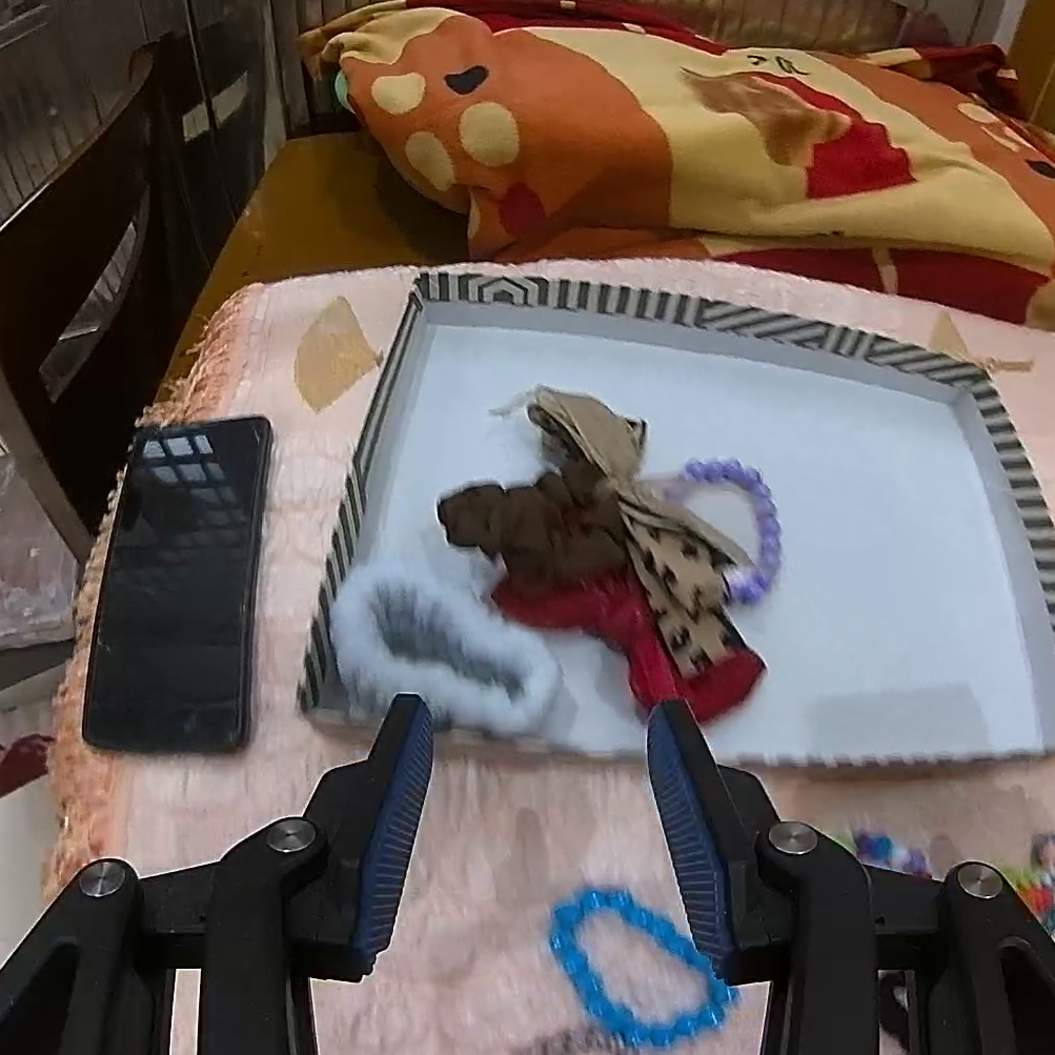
If tape were laid horizontally from the left edge of the picture, which would it reach using less tape, the black phone at <174, 612> or the brown scrunchie at <559, 532>? the black phone
Suppose a light puff of air blows the black phone at <174, 612> slightly toward the camera's left. Do the black phone at <174, 612> and the brown scrunchie at <559, 532> end up closer together or further apart? further apart
If the robot shifts sideways to the camera's left, does it go away from or toward the striped tray at <921, 627>? away from
